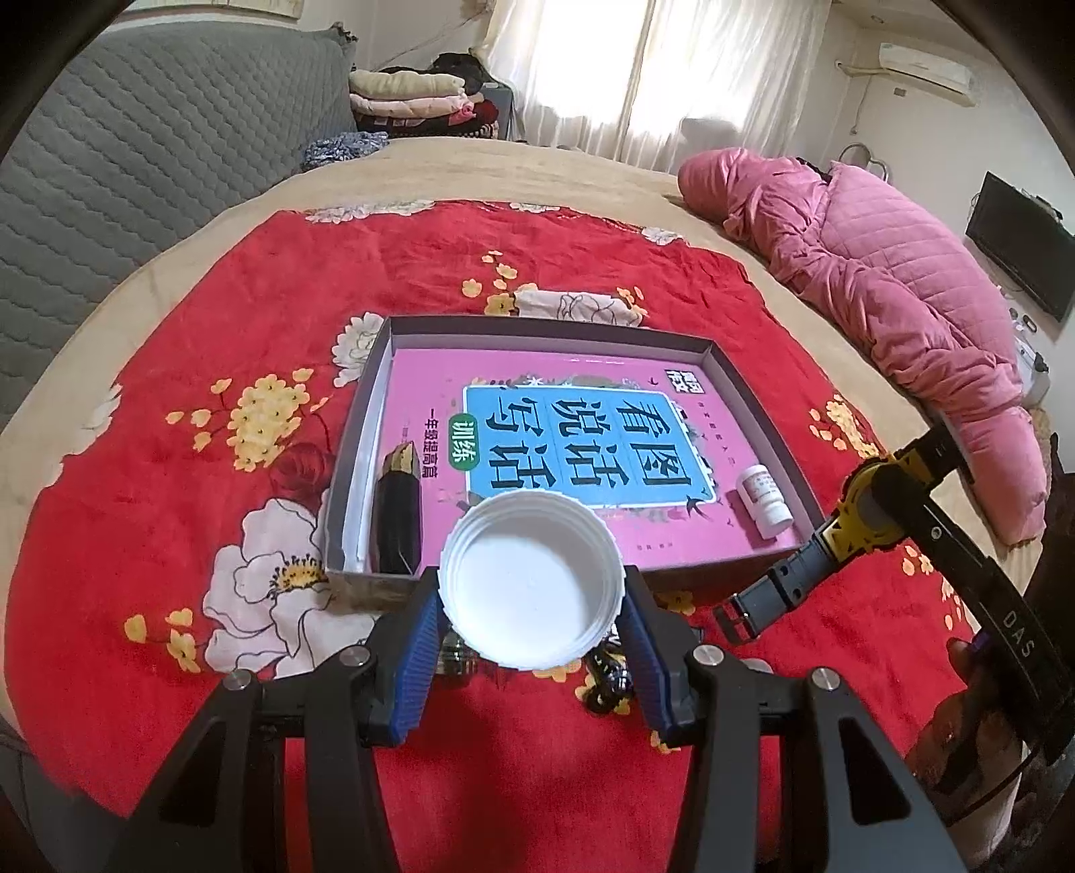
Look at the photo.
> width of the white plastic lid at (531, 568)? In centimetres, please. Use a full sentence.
Side to side, the width of the white plastic lid at (531, 568) is about 4.9 cm.
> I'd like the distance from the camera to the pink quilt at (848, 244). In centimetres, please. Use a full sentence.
The pink quilt at (848, 244) appears at a camera distance of 60.8 cm.
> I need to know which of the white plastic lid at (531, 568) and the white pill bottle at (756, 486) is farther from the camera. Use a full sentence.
Ranking the white plastic lid at (531, 568) and the white pill bottle at (756, 486) by depth, the farther comes out as the white pill bottle.
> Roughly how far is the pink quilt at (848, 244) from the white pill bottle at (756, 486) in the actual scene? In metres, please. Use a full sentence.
The segment joining the pink quilt at (848, 244) and the white pill bottle at (756, 486) has a length of 0.834 m.
